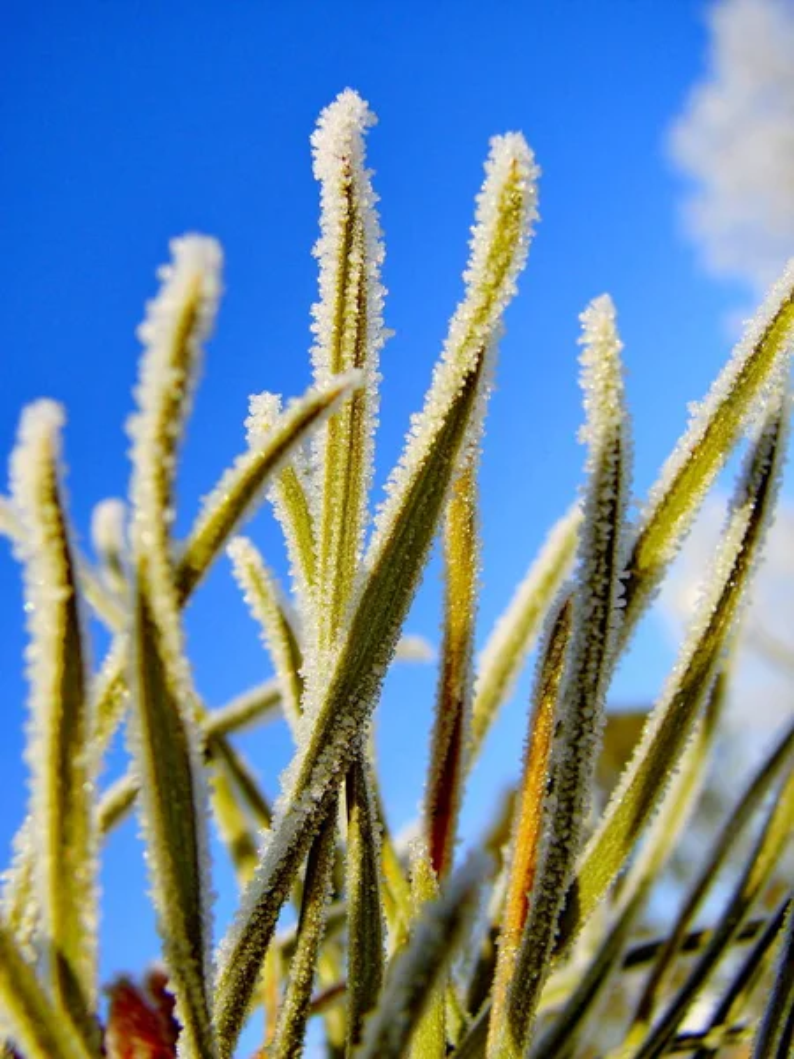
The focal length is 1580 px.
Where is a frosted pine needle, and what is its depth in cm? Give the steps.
Position in the image: (577, 662)
Opposite edges: (519, 1049), (609, 302)
Apparent size = √((609 − 519)² + (1049 − 302)²) = 752 px
Physical size ≈ 3.5 cm
Distance = focal length × physical size / apparent size = 1580 × 3.5 / 752 = 7.4 cm
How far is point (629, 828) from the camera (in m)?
0.080
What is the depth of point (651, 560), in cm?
8.0
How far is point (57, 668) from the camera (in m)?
0.065
